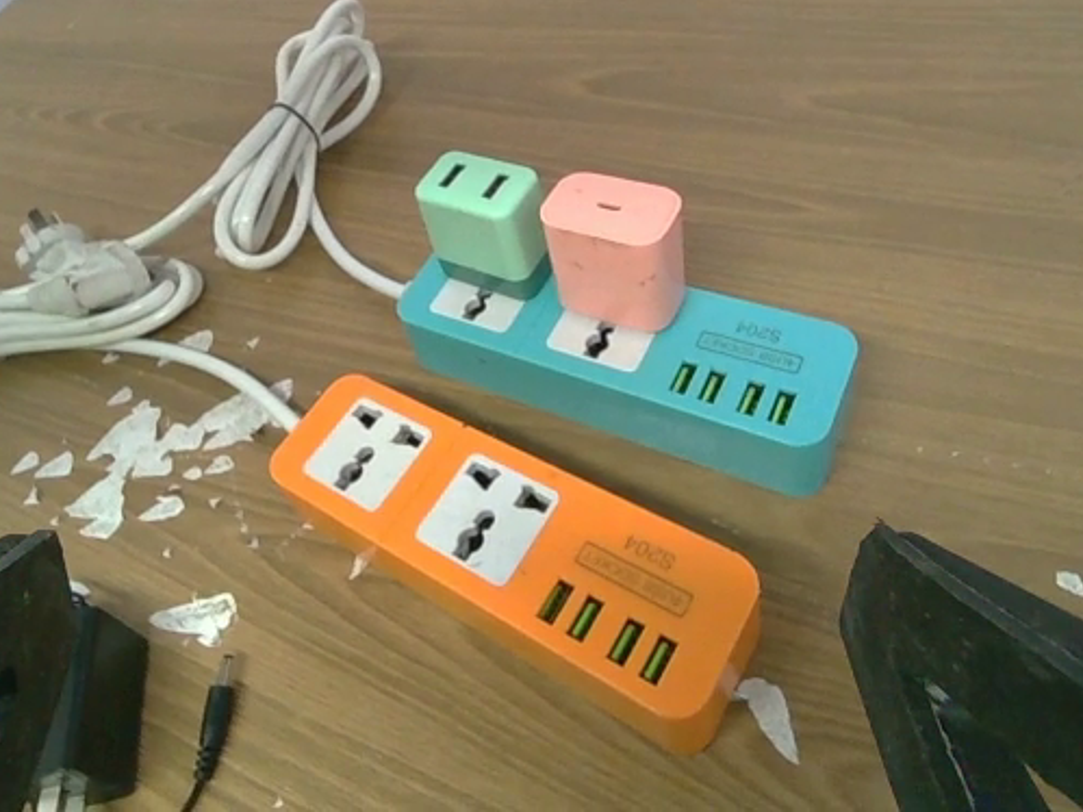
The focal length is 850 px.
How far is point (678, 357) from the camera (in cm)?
27.8
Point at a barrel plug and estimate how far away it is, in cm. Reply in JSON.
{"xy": [218, 726], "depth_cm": 26.3}
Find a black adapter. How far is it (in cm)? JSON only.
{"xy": [87, 715], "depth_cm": 24.9}
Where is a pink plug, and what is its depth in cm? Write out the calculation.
Pixel: (610, 250)
Edges: (613, 176), (613, 324)
Size in the image = 324 - 176 = 148 px
Real size ≈ 5.0 cm
Depth = focal length · real size / size in the image = 850 · 5.0 / 148 = 28.7 cm
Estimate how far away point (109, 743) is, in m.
0.254
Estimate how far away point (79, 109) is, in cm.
55.7
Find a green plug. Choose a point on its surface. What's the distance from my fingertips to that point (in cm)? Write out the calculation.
Where the fingertips would meet: pixel (461, 586), depth ≈ 9.6 cm
Green plug: pixel (480, 211), depth ≈ 28.4 cm
Ahead = object depth - fingertip depth = 28.4 - 9.6 = 18.8 cm
Right of the fingertips ≈ 0.7 cm
Down from the fingertips ≈ -6.1 cm
Distance = √(ahead² + right² + down²) = √(18.8² + 0.7² + (-6.1)²) = 19.8 cm
